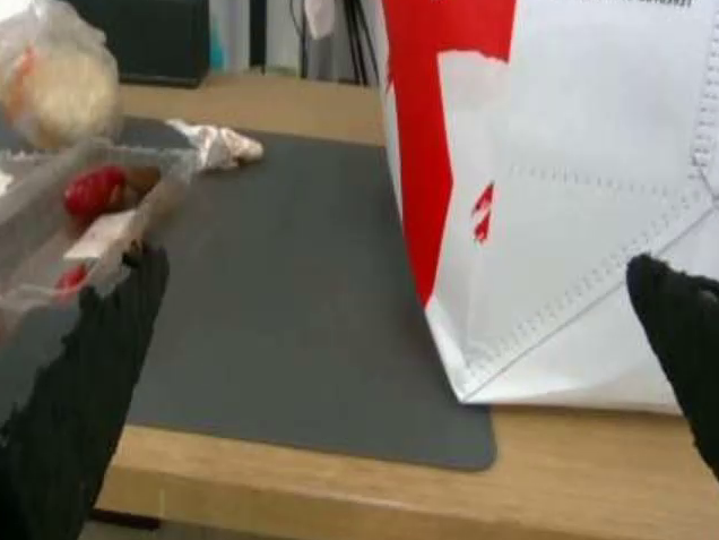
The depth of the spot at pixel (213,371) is 12.2 inches.
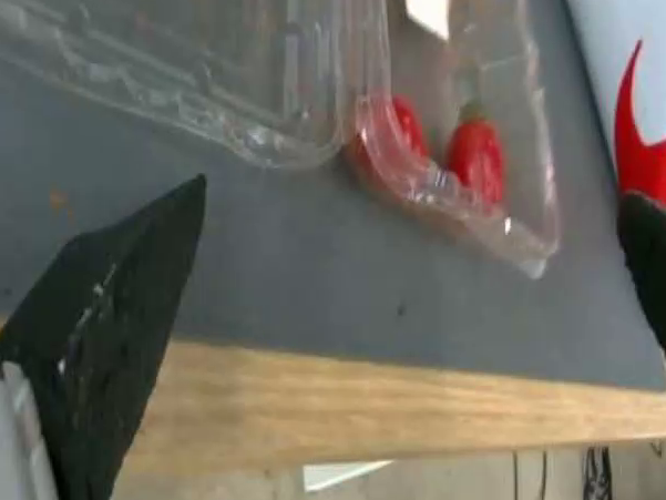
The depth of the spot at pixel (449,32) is 9.5 inches.
